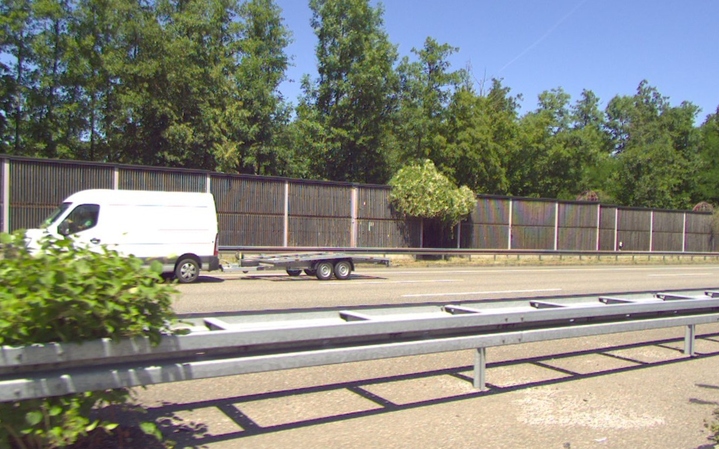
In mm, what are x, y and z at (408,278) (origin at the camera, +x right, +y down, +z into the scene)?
(1463, 1605, 18117)

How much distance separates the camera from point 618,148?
181 feet

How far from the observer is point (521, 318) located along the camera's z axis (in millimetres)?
5575

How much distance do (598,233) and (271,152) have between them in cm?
2654

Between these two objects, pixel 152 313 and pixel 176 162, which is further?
pixel 176 162

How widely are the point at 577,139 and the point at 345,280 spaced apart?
2870 cm

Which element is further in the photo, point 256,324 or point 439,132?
point 439,132

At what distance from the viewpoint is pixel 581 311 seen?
622 centimetres

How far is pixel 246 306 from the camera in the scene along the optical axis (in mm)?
4727

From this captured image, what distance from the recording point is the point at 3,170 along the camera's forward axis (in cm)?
1981

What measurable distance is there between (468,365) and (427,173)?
24887 millimetres

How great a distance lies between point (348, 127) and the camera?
101ft

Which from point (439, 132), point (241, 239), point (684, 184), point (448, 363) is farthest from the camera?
point (684, 184)

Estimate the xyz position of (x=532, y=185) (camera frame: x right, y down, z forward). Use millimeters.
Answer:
(11868, -2588, 41950)

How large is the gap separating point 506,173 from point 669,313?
34090mm

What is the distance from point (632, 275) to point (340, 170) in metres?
15.9

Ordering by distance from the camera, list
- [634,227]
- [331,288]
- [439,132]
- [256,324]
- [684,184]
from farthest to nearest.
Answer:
[684,184]
[634,227]
[439,132]
[331,288]
[256,324]

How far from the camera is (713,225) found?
54766 mm

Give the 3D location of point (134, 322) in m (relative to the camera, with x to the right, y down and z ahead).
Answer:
(-1.36, 0.57, 3.32)

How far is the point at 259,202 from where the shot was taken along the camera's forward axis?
55.6ft

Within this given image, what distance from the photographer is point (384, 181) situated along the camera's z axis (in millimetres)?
30103

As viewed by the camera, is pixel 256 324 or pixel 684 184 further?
pixel 684 184

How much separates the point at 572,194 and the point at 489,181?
6352 mm
